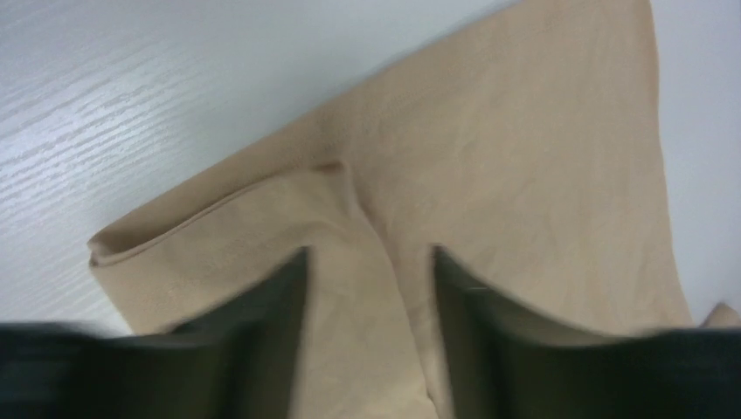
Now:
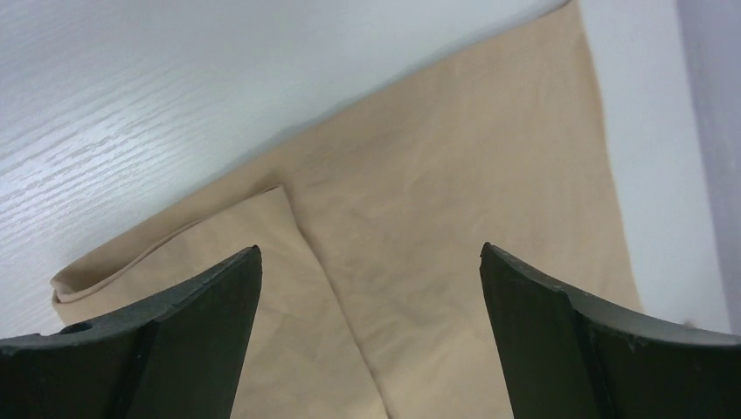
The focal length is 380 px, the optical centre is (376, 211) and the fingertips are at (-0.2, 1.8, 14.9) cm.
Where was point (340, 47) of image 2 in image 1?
out of view
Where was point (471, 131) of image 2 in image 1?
[524, 93]
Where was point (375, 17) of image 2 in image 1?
out of view
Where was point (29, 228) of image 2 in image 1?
[60, 185]
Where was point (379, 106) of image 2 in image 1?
[432, 62]
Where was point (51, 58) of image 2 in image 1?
out of view
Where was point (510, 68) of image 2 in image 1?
[567, 25]
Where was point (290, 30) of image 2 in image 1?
out of view
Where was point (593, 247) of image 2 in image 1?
[637, 222]
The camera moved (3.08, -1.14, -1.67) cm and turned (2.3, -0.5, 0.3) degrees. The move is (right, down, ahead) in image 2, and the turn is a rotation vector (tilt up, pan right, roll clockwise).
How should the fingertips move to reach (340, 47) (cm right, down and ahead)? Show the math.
Match in image 1: out of view, so can't triangulate
Depth ≈ 21.4 cm
Right of the camera = (x - centre x) · depth / focal length = (340 - 376) · 21.4 / 380 = -2.0 cm
Down from the camera = (y - centre y) · depth / focal length = (47 - 211) · 21.4 / 380 = -9.2 cm
Offset = (right, down, depth) - fingertips = (-2.0, -9.2, 21.4) - (-0.2, 1.8, 14.9) = (-1.8, -11.0, 6.5) cm
Would the fingertips close on that exact spot? no
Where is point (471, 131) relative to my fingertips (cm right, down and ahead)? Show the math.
Match in image 1: (524, 93)
Lens distortion: small
Without the rotation = (524, 93) rotated by (-2.3, 0.5, -0.3) degrees = (526, 108)
Parallax in x = 526 - 471 = 55 px
Pixels from centre = 526 - 376 = 150 px
Depth = (focal length · move right - pixels from centre · move ahead) / parallax = (380 · 3.08 - 150 · (-1.67)) / 55 = (1170.4 - (-250.5)) / 55 = 1420.9 / 55 = 25.8 cm
Right of the camera = (x - centre x) · depth / focal length = (471 - 376) · 25.8 / 380 = 6.5 cm
Down from the camera = (y - centre y) · depth / focal length = (131 - 211) · 25.8 / 380 = -5.4 cm
Offset = (right, down, depth) - fingertips = (6.5, -5.4, 25.8) - (-0.2, 1.8, 14.9) = (6.7, -7.2, 10.9) cm
Would the fingertips close on that exact spot? no
